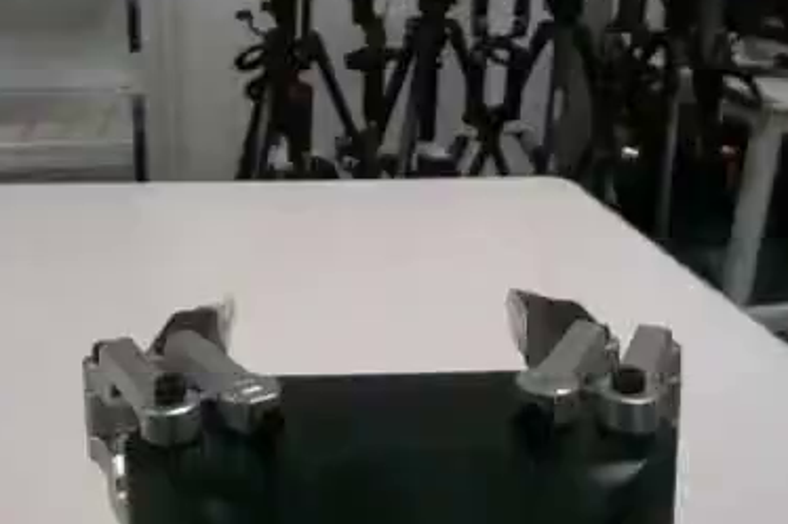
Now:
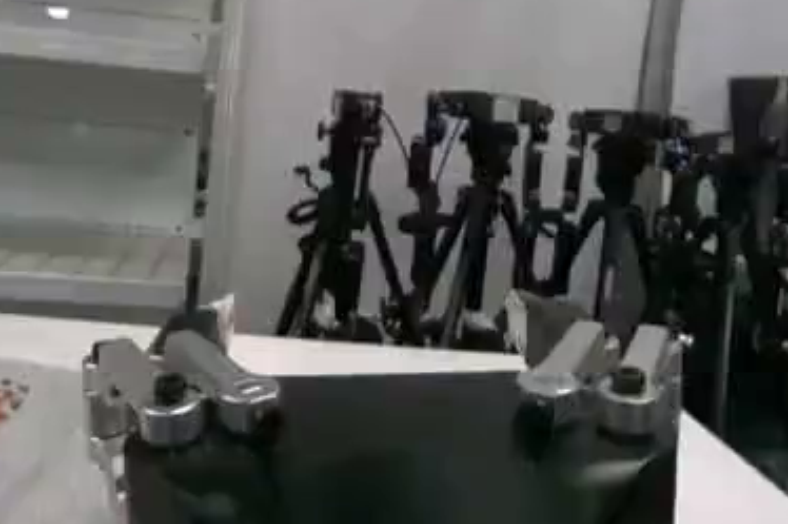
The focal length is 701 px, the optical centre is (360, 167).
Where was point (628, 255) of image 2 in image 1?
[577, 75]
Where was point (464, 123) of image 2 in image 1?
out of view
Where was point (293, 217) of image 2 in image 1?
[241, 64]
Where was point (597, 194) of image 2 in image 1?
[546, 16]
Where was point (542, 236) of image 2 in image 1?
[492, 63]
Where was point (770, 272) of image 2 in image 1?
[713, 81]
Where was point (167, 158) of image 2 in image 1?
[96, 12]
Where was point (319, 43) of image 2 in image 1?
out of view
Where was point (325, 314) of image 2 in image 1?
[280, 156]
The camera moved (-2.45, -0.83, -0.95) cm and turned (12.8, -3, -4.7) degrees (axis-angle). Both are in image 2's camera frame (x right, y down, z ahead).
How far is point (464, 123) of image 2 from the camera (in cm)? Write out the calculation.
Match in image 1: out of view, so can't triangulate
Estimated depth: about 130.9 cm
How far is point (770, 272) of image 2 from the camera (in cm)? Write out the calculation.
Match in image 1: (713, 81)
Lens distortion: small
Without the rotation = (713, 81) rotated by (-12.8, 3, 4.7) degrees = (761, 270)
Shift in x = 761 - 770 = -9 px, too small to triangulate
Estimated depth: about 124.3 cm
